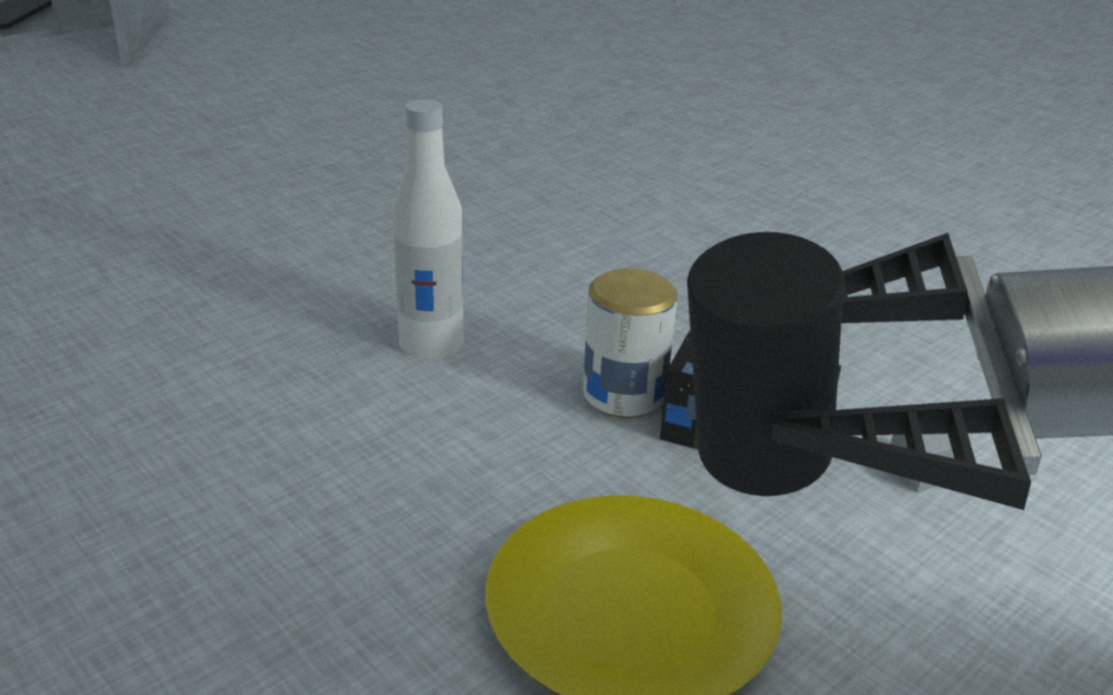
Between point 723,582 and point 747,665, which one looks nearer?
point 747,665

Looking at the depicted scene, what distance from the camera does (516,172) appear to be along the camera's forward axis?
1354 millimetres

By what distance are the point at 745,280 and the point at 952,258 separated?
9.0 centimetres

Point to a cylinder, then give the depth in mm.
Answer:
(763, 354), 315 mm

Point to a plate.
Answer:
(633, 599)

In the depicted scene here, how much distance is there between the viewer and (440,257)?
3.081 feet

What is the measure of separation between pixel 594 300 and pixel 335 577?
300mm

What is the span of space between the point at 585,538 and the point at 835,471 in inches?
8.92

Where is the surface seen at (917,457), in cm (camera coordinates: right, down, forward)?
(10.3, 3.1, 30.9)

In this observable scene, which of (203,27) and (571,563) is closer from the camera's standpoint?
(571,563)

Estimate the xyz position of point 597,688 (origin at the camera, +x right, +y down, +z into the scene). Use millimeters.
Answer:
(25, 211, 667)

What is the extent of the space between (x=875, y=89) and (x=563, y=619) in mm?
1211

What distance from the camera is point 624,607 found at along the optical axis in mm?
737

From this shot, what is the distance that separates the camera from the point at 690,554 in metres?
0.777

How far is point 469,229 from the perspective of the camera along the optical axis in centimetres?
121.6

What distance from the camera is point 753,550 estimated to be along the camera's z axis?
2.522 feet

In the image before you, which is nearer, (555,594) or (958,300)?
(958,300)

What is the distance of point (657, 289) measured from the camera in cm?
89.3

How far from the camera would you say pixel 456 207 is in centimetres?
93.4
